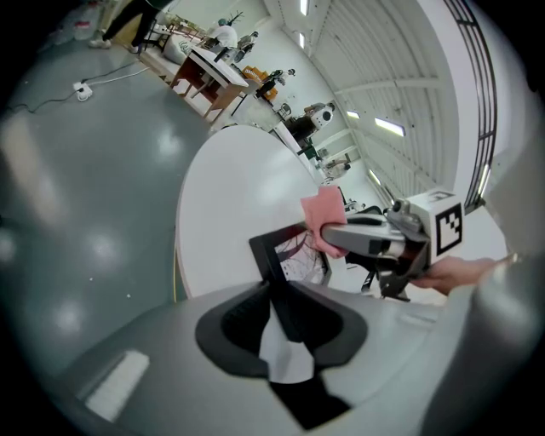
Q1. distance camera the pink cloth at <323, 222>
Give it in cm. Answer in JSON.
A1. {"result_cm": 16.6}

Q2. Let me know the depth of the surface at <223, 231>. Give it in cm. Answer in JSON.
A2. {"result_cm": 10.3}

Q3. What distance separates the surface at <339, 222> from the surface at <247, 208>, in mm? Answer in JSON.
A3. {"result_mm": 121}

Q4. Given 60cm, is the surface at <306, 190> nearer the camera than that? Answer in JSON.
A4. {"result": true}

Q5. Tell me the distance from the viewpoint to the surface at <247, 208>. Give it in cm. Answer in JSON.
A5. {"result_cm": 13.7}

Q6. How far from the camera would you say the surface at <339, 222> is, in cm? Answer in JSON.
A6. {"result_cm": 16.4}

